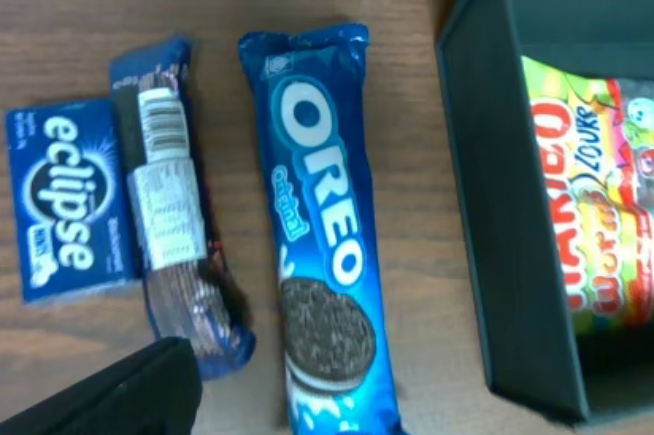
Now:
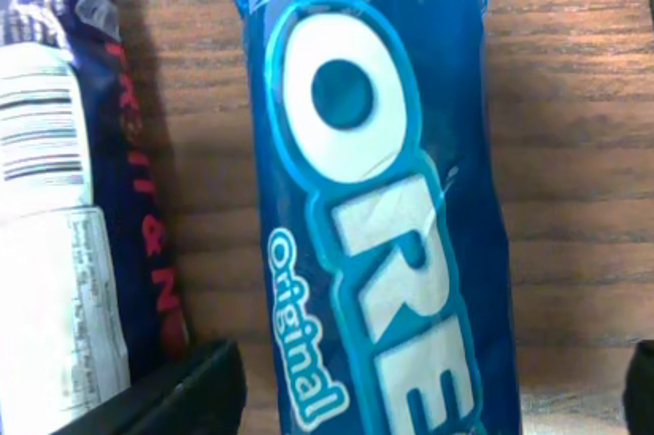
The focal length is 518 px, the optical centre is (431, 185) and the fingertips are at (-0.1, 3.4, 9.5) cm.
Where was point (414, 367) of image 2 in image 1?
[334, 215]
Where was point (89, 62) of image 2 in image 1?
[184, 97]
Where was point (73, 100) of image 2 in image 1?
[181, 113]
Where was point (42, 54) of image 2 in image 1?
[169, 92]
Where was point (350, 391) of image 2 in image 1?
[310, 225]
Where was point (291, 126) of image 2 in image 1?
[284, 125]
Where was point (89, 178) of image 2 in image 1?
[188, 145]
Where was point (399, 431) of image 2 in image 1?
[329, 237]
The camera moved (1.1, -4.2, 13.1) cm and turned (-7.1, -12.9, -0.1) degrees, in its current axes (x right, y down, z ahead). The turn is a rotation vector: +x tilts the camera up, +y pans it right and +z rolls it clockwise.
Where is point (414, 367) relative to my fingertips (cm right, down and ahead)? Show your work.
Match in image 1: (334, 215)
Lens distortion: small
Without the rotation = (334, 215) rotated by (7.1, 12.9, 0.1) degrees = (452, 150)
Parallax in y = 150 - 367 = -217 px
Pixels from centre = 150 - 185 = -35 px
Depth = (focal length * move down - pixels from centre * move ahead) / parallax = (518 * (-4.2) - (-35) * 13.1) / (-217) = (-2175.6 - (-458.5)) / (-217) = -1717.1 / (-217) = 7.9 cm
Right of the camera = (x - centre x) * depth / focal length = (414 - 431) * 7.9 / 518 = -0.3 cm
Down from the camera = (y - centre y) * depth / focal length = (367 - 185) * 7.9 / 518 = 2.8 cm
Offset = (right, down, depth) - fingertips = (-0.3, 2.8, 7.9) - (-0.1, 3.4, 9.5) = (-0.2, -0.6, -1.6) cm
Between the fingers? maybe
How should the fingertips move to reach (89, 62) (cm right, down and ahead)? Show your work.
Match in image 1: (184, 97)
Lens distortion: small
Without the rotation = (184, 97) rotated by (7.1, 12.9, 0.1) degrees = (311, 38)
Parallax in x = 311 - 89 = 222 px
Pixels from centre = 311 - 431 = -120 px
Depth = (focal length * move right - pixels from centre * move ahead) / parallax = (518 * 1.1 - (-120) * 13.1) / 222 = (569.8 - (-1572)) / 222 = 2141.8 / 222 = 9.6 cm
Right of the camera = (x - centre x) * depth / focal length = (89 - 431) * 9.6 / 518 = -6.3 cm
Down from the camera = (y - centre y) * depth / focal length = (62 - 185) * 9.6 / 518 = -2.3 cm
Offset = (right, down, depth) - fingertips = (-6.3, -2.3, 9.6) - (-0.1, 3.4, 9.5) = (-6.2, -5.7, 0.1) cm
Between the fingers? no
